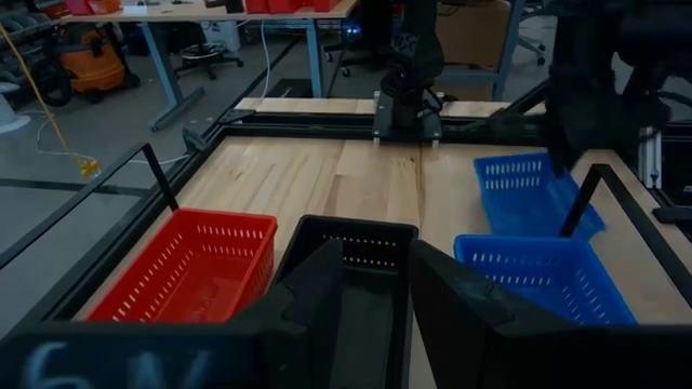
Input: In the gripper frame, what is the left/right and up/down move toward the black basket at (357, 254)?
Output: 0.1 in to the left; 4.8 in down.
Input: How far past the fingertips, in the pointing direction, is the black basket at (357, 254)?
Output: Approx. 8.8 in.
